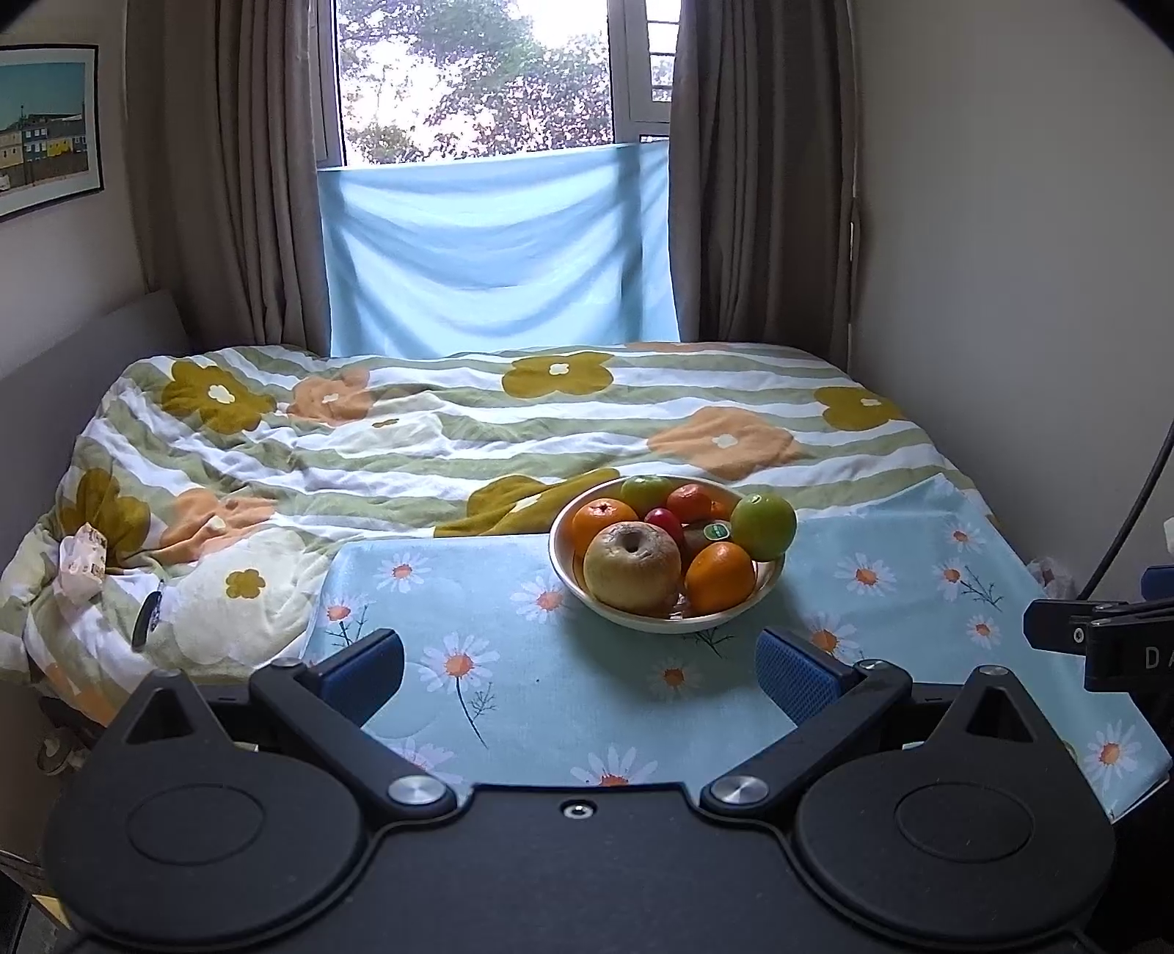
> Toward the blue daisy cloth seen at (514, 681) in the image: is the green apple seen at (763, 526) moved up or down?
Down
> How must the small red fruit seen at (664, 523) translate in the camera frame (left/right, up/down, forward/back) to arrive where the green apple seen at (763, 526) is? In millimeters, please.
Right 74 mm, down 2 mm and back 36 mm
> For a robot that picked up the green apple seen at (763, 526), which way would it carry it to reach the blue daisy cloth seen at (514, 681), left or right in the frame?
Left
> Fingers open to 100 mm. Is the large brownish apple seen at (633, 569) narrow enough for them?
Yes
> where is the green apple seen at (763, 526) relative to the large brownish apple seen at (633, 569) in camera left/right, up/down, forward/back terms? In millimeters, please.
Right 106 mm, up 29 mm and forward 26 mm
